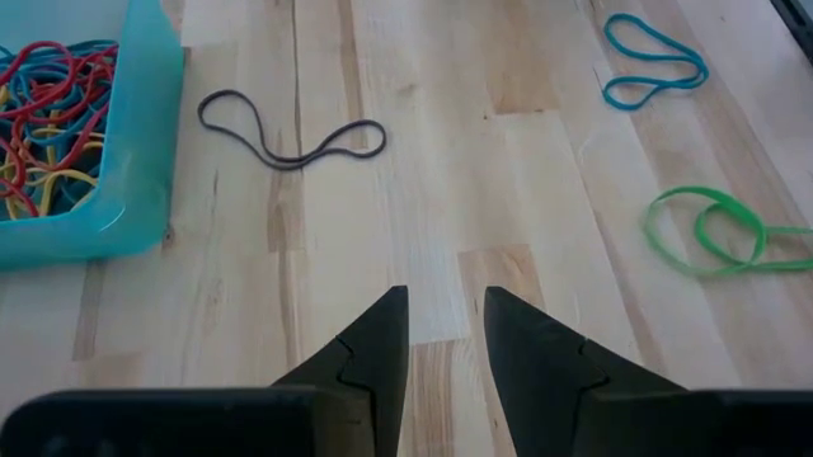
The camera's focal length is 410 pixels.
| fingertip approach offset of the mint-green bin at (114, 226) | 9.8 cm |
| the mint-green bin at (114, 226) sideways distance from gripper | 16.0 cm left |
